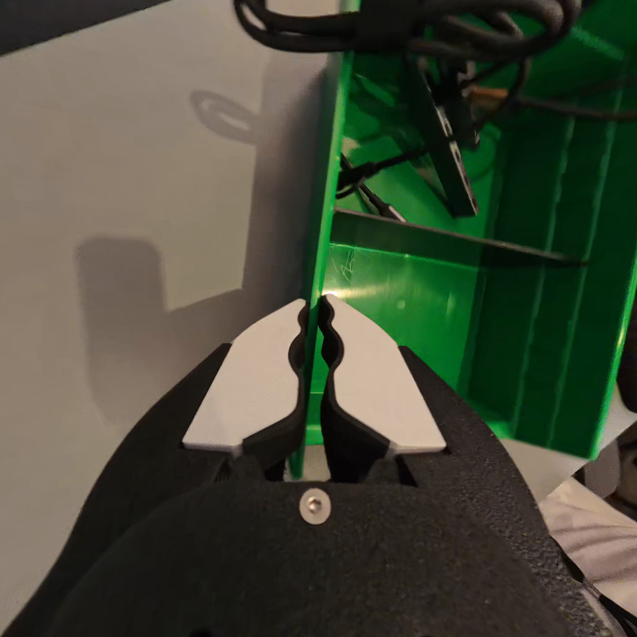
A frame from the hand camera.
1. If I'm looking through this camera, how far away is the spot at pixel x=17, y=328?
(A) 31 cm
(B) 18 cm
B
2. What's the z-distance of the green bin seen at x=537, y=344 from the camera?
(A) 22 cm
(B) 44 cm
(C) 6 cm
(D) 11 cm
A
3. Check whether the distance from the camera to the spot at pixel x=54, y=149 exceeds 10 cm.
(A) No
(B) Yes
B
4. Where along the depth axis is the spot at pixel x=302, y=147, counting from the camera?
(A) 71 cm
(B) 11 cm
(C) 21 cm
(D) 39 cm
C
5. distance camera the spot at pixel x=382, y=220
(A) 37 cm
(B) 25 cm
(C) 16 cm
(D) 11 cm
C
6. Please compute the straight-line distance between the green bin seen at x=537, y=344 and the spot at pixel x=382, y=220.
(A) 11 cm
(B) 18 cm
B
7. Give me the depth of the spot at pixel x=433, y=223.
(A) 13 cm
(B) 24 cm
B
